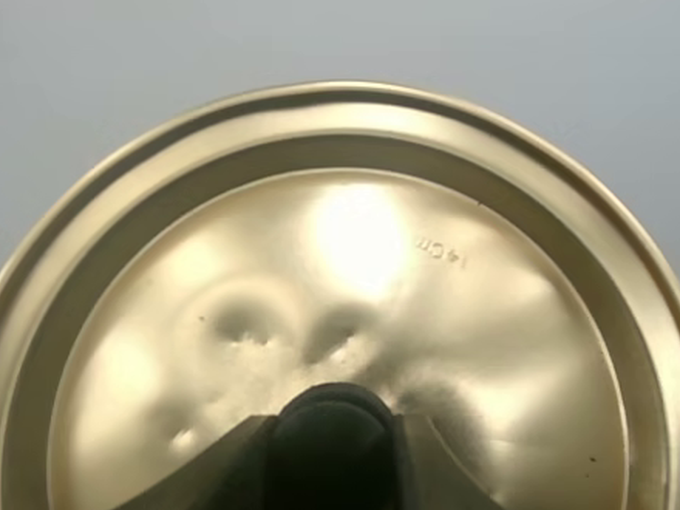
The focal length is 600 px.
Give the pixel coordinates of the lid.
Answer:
[530, 308]

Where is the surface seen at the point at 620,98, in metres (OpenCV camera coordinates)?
(0.179, -0.101, 0.373)

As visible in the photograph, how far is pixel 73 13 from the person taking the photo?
0.37 metres

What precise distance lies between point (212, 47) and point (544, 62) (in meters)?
0.20

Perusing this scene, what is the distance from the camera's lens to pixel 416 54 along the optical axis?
0.37 m

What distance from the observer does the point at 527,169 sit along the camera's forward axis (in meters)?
0.14

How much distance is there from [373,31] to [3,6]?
21.2 cm

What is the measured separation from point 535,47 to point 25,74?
0.995 feet

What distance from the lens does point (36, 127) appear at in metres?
0.37

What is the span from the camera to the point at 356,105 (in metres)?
0.14

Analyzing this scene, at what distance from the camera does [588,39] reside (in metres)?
0.37

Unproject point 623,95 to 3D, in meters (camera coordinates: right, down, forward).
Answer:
(0.181, -0.103, 0.373)

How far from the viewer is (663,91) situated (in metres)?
0.37

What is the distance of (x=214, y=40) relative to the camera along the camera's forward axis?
373mm

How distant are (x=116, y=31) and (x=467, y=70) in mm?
209
